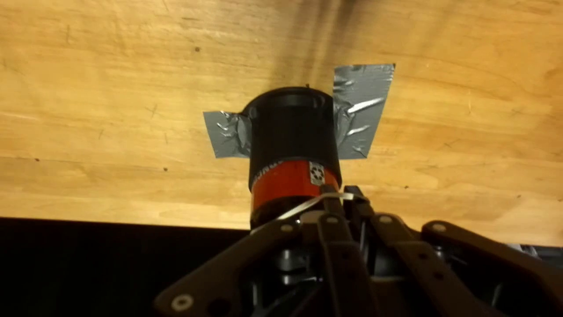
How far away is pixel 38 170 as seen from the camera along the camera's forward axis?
0.371 metres

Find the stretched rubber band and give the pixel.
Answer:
[306, 204]

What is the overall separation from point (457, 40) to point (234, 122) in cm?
19.5

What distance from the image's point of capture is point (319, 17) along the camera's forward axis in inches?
8.82

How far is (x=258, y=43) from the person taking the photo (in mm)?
240

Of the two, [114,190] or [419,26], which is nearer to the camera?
[419,26]

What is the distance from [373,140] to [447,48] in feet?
0.376

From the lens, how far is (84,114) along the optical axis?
11.66 inches

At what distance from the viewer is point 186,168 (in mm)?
370

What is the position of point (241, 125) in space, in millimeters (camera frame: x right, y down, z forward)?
(-39, -33, 304)

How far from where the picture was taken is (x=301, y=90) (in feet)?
0.894

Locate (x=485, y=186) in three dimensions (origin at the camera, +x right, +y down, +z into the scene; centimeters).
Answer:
(26.0, 3.3, 41.4)

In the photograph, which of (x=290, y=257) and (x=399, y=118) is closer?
(x=290, y=257)

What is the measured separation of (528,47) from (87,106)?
36.6 cm

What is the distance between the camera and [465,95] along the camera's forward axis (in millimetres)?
286

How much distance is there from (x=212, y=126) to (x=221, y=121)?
0.039 ft

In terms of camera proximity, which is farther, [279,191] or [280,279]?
[279,191]

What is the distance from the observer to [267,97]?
0.274 m
